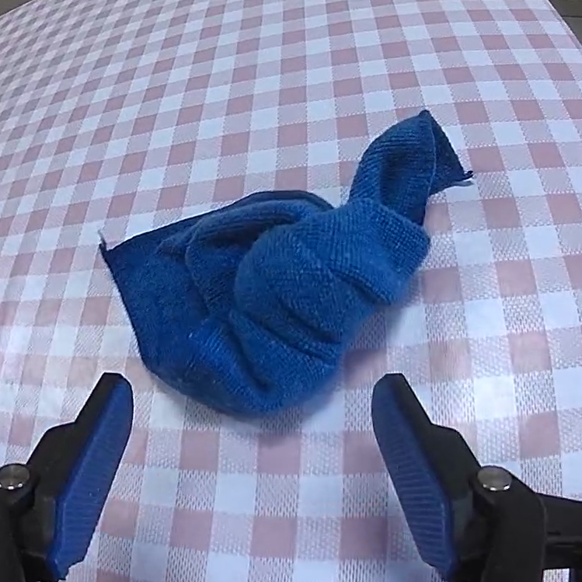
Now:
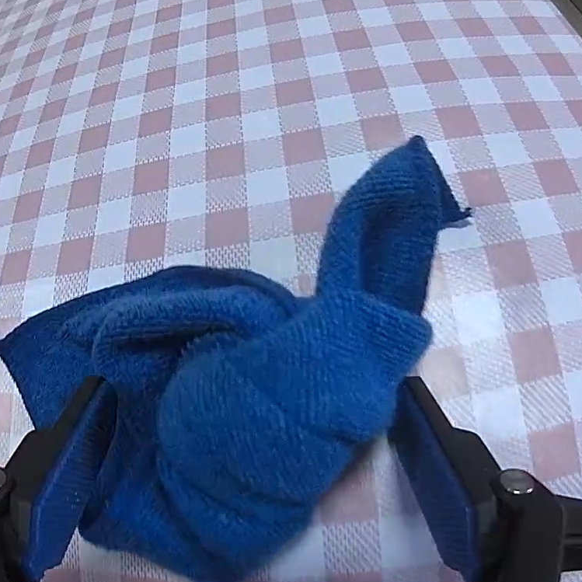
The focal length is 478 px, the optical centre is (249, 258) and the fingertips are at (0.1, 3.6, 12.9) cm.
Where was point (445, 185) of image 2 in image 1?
[451, 152]
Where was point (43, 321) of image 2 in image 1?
[144, 240]
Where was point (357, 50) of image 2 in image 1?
[398, 57]
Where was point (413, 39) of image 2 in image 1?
[444, 50]
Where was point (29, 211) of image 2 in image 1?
[134, 166]
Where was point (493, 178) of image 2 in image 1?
[495, 155]
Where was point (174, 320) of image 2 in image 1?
[251, 217]
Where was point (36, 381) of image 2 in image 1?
[134, 284]
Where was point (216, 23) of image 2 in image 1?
[289, 33]
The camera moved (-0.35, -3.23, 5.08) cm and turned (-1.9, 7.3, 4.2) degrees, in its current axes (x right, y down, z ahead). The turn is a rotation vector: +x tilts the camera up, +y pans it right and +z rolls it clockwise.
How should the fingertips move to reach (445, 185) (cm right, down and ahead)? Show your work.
Same point in image 1: (451, 152)
Lens distortion: too large to triangulate
Depth by eye ~ 13.7 cm
Right of the camera ~ 6.0 cm
Down from the camera ~ -2.3 cm
From the fingertips = (right, down, depth) - fingertips = (6.0, -2.3, 13.7) - (0.1, 3.6, 12.9) = (5.9, -5.9, 0.8) cm
Would closing now pinch that exact spot? no
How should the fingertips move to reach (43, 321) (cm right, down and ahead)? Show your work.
Same point in image 1: (144, 240)
Lens distortion: large, but it mostly cancels out here
With the camera's turn undone = (144, 240) rotated by (1.9, -7.3, -4.2) degrees = (76, 233)
Shift in y = 233 - 321 = -88 px
Pixels from centre = 233 - 258 = -25 px
Depth = (focal length * move down - pixels from centre * move ahead) / shift = (478 * (-3.23) - (-25) * 5.08) / (-88) = (-1543.94 - (-127)) / (-88) = -1416.94 / (-88) = 16.1 cm
Right of the camera ~ -7.4 cm
Down from the camera ~ 2.2 cm
From the fingertips = (right, down, depth) - fingertips = (-7.4, 2.2, 16.1) - (0.1, 3.6, 12.9) = (-7.5, -1.4, 3.2) cm
Would closing now pinch that exact spot? no
